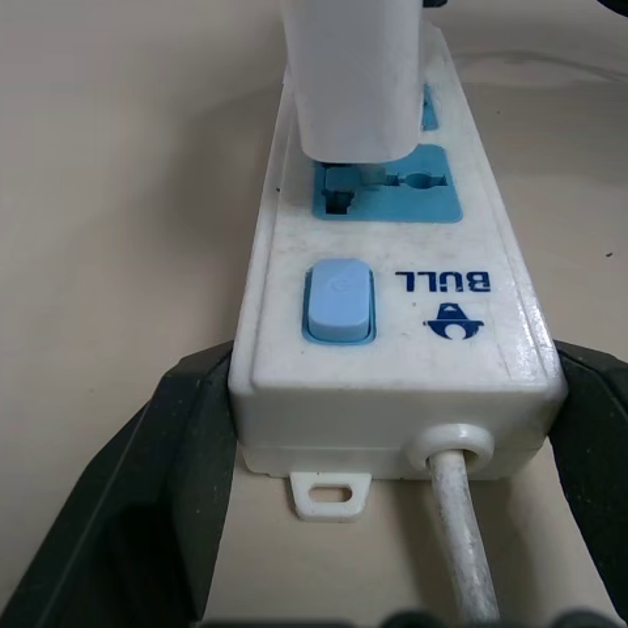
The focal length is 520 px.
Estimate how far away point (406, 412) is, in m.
0.087
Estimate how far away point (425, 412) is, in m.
0.087
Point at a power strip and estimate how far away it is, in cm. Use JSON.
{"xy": [394, 346], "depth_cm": 8.8}
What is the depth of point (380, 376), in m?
0.084
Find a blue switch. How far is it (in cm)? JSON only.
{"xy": [339, 295], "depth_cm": 9.2}
